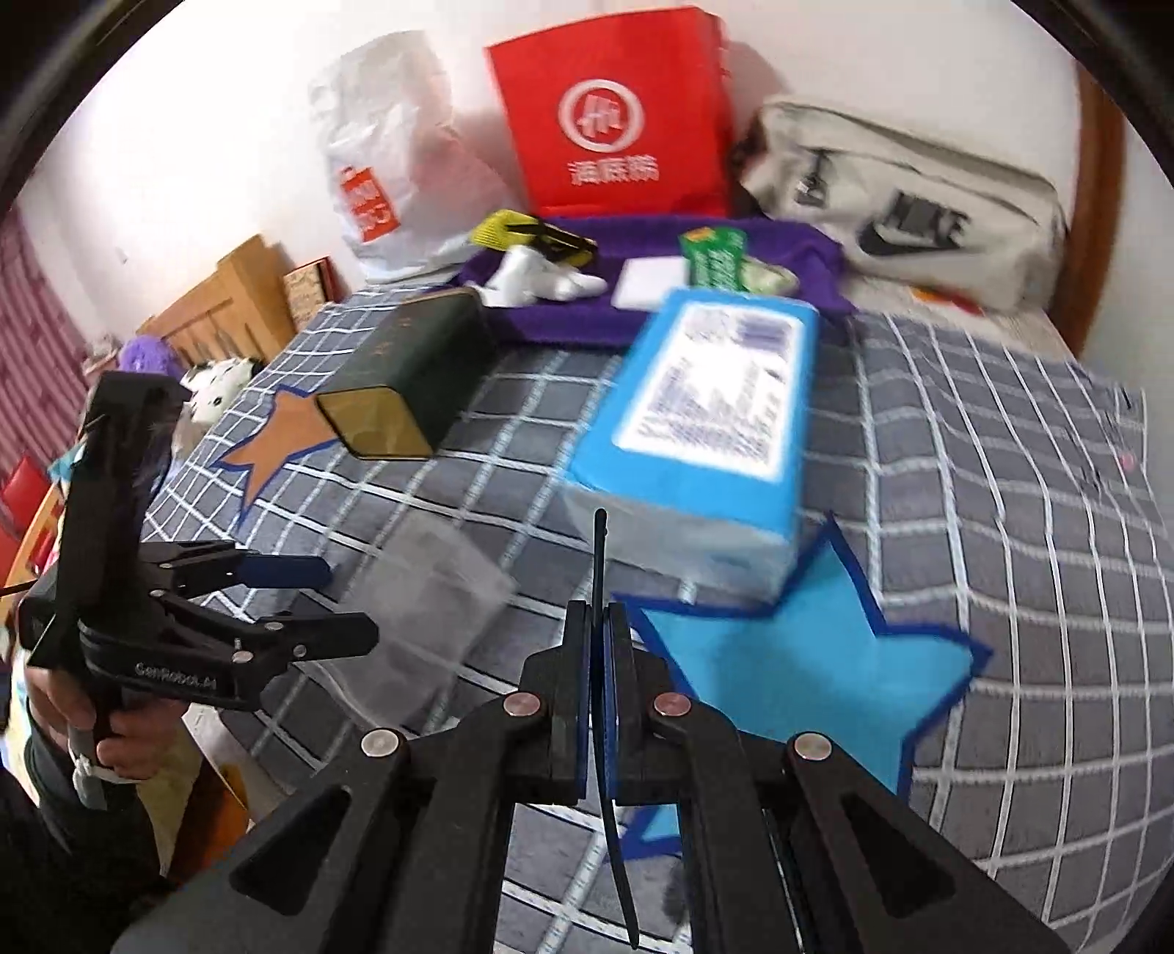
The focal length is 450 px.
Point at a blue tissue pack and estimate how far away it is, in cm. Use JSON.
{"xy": [690, 452], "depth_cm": 16.6}
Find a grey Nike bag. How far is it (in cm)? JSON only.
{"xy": [919, 210], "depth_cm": 27.1}
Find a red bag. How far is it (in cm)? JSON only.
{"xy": [646, 130], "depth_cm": 33.4}
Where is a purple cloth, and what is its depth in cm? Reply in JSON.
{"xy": [797, 246], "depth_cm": 33.0}
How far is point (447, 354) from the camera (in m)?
0.273
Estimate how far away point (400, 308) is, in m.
0.302
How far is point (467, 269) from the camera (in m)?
0.395
